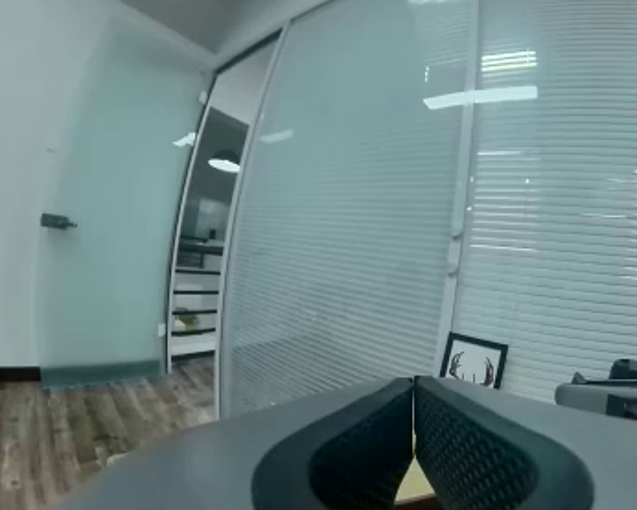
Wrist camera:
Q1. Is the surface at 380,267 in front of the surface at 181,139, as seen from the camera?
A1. yes

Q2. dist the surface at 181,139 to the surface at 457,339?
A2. ~226.6 centimetres

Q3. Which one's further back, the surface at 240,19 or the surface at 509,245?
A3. the surface at 240,19

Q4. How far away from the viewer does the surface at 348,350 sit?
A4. ~89.5 centimetres

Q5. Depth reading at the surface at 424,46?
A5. ~75.8 centimetres

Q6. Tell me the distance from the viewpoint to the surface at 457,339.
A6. ~63.1 centimetres

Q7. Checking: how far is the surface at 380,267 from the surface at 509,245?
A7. ~38.3 centimetres

